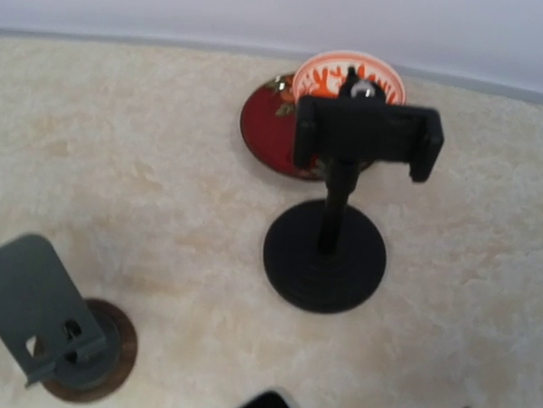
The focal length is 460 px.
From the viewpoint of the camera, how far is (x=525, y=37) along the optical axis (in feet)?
1.683

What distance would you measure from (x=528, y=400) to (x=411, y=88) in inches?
14.70

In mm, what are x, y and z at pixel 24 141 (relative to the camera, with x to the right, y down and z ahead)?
(-291, -74, 504)

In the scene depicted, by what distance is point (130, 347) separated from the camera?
373mm

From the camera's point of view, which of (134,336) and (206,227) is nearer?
(134,336)

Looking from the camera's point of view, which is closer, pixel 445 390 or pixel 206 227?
pixel 445 390

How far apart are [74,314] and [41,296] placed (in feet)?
0.089

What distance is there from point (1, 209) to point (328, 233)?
34.4 centimetres

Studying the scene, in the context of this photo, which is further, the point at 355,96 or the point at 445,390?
the point at 445,390

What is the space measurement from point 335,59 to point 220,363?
33.0 centimetres

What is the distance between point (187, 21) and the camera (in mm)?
596

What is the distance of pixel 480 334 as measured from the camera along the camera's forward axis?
38.5 cm

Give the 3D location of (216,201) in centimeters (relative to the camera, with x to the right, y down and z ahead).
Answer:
(-5.5, -0.3, 46.0)

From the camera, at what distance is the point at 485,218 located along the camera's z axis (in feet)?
1.478

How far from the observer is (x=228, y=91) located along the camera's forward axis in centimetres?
54.4

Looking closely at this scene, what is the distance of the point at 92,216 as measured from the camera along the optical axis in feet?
1.472

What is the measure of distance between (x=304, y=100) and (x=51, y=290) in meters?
0.217

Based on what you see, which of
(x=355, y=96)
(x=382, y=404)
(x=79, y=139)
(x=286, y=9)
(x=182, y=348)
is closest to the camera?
(x=355, y=96)

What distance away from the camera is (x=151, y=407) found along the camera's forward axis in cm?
35.2

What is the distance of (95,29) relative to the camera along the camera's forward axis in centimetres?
63.0

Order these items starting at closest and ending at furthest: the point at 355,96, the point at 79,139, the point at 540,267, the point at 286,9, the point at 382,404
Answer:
the point at 355,96 → the point at 382,404 → the point at 540,267 → the point at 79,139 → the point at 286,9

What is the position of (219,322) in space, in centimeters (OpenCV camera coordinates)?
(-4.5, 10.2, 39.2)

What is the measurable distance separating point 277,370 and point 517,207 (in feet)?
0.990
